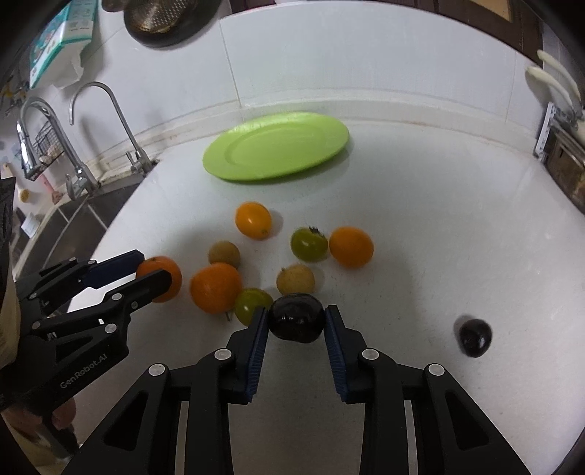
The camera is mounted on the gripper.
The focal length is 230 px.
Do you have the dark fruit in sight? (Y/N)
Y
